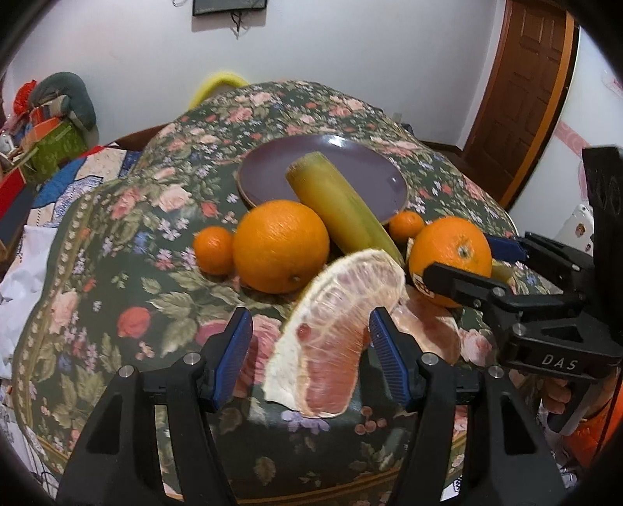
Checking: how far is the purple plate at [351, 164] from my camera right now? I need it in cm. Approx. 29.9 cm.
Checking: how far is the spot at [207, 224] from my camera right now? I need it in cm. Approx. 21.0 cm.
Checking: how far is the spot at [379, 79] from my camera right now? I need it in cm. Approx. 130.2 cm.
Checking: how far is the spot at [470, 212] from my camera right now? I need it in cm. Approx. 28.9 cm.
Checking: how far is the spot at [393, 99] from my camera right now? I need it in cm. Approx. 145.3 cm.
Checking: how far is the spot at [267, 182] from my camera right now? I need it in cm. Approx. 24.8 cm.
